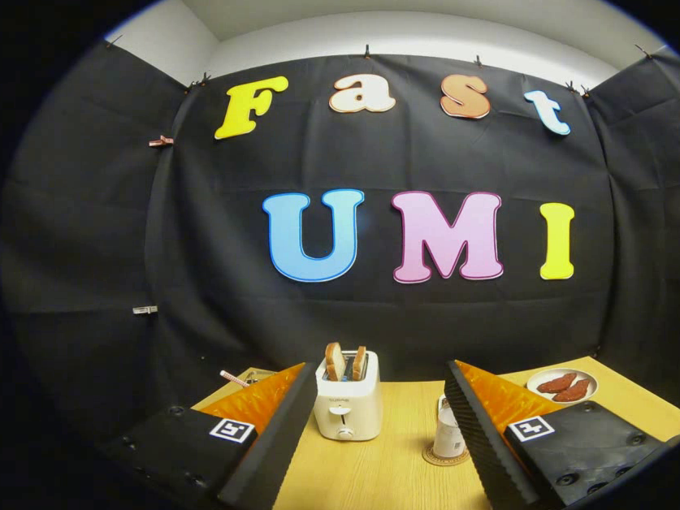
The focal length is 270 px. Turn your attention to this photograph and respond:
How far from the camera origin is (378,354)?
0.723m

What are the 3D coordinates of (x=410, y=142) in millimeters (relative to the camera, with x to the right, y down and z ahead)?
(204, -400, 732)

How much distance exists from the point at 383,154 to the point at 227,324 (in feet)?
2.511

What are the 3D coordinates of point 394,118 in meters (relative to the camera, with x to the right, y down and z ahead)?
(0.155, -0.505, 0.737)

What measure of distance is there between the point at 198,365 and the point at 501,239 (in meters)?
1.128

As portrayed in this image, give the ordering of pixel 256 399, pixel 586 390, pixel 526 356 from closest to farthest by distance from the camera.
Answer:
pixel 256 399 < pixel 586 390 < pixel 526 356

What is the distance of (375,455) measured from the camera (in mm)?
328

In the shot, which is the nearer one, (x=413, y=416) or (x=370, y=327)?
(x=413, y=416)

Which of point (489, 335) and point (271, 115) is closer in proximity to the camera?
point (489, 335)

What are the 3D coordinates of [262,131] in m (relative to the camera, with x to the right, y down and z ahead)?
(-0.281, -0.470, 0.783)

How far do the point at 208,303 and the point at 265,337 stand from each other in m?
0.226

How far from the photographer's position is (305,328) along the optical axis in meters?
0.747

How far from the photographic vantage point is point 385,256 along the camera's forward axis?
729 millimetres

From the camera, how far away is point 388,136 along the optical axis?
29.06 inches

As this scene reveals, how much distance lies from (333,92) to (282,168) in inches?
14.39

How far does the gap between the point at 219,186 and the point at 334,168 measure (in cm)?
38.4

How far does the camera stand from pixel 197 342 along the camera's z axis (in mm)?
780

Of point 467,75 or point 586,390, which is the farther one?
point 467,75

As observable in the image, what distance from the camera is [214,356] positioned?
774 mm

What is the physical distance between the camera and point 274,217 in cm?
76.5

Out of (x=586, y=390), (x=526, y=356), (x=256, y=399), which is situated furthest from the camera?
(x=526, y=356)

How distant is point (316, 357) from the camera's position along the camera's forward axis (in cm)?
74.2

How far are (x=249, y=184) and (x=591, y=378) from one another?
1174 millimetres
